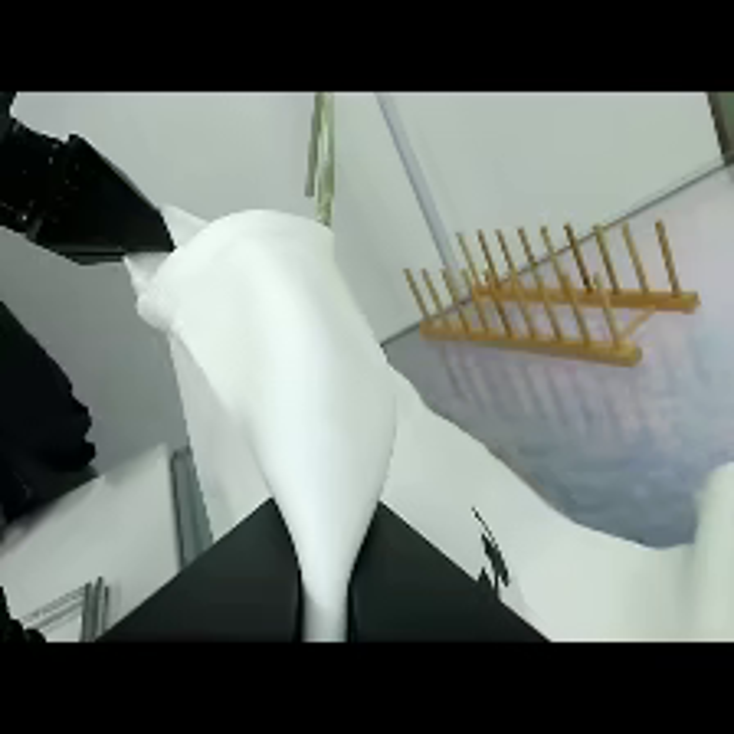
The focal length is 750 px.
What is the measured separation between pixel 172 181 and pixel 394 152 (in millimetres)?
402

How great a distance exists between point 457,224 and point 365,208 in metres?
0.175

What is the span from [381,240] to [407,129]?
200 mm

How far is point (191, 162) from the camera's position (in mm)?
1239

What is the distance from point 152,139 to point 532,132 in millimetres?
662

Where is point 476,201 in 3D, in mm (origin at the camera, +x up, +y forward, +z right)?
(371, 1376, 290)

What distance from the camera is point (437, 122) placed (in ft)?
4.372

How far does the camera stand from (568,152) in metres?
1.342

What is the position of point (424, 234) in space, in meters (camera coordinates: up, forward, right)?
(0.314, 1.392, 0.196)

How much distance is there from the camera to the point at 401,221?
1.384 meters

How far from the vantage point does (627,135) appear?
52.35 inches

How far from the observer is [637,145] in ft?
4.379

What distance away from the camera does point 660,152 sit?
4.393ft

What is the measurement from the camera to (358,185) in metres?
1.366

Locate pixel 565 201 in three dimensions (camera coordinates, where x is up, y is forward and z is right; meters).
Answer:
(0.370, 1.374, 0.452)

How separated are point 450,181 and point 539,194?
164 mm

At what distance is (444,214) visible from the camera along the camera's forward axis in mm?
1389
